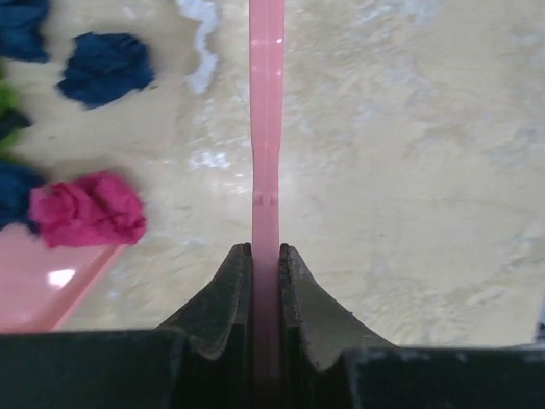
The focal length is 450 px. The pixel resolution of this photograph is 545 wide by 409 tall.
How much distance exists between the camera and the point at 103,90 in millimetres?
278

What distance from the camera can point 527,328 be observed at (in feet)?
1.652

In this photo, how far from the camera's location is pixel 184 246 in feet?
1.141

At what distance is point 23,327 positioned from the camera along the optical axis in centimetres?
33.1

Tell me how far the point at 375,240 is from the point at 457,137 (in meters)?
0.114

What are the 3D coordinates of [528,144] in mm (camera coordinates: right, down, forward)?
(236, -55, 415)

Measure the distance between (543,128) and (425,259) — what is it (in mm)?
161

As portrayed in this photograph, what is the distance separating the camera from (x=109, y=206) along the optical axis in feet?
0.988

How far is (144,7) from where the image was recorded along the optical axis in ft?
0.933

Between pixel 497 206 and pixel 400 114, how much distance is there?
14.8cm

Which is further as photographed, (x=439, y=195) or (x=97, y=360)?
(x=439, y=195)

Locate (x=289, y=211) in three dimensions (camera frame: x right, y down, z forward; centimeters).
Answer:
(1.3, 0.5, 36.4)

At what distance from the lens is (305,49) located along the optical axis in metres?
0.324

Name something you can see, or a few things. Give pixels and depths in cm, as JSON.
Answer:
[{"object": "thin pink stick", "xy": [267, 100], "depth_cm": 13.0}]

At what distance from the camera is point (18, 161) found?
292 mm

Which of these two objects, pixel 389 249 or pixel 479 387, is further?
pixel 389 249

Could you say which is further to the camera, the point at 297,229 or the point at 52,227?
the point at 297,229

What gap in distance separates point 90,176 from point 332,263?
0.685 feet
